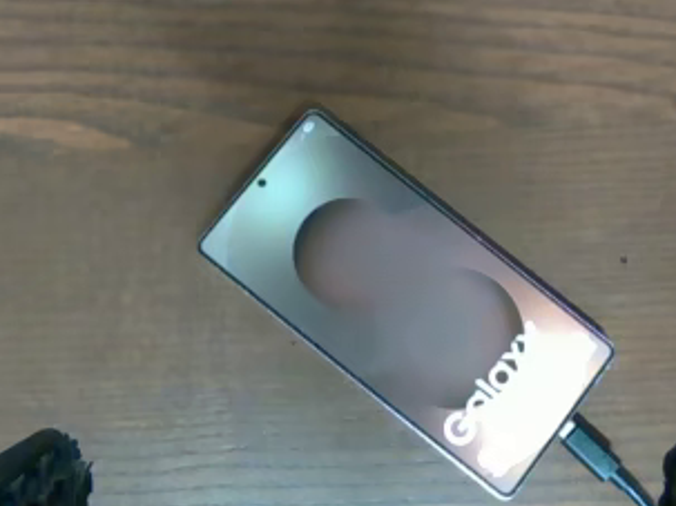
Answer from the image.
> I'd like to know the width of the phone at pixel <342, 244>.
7.8 cm
